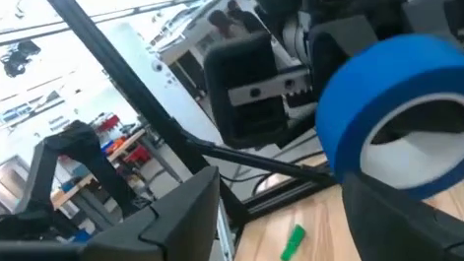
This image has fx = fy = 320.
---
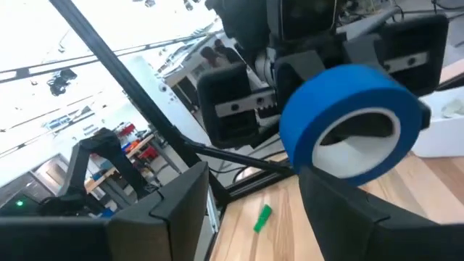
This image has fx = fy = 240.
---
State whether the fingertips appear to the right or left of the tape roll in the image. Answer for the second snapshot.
left
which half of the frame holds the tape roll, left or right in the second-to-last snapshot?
right
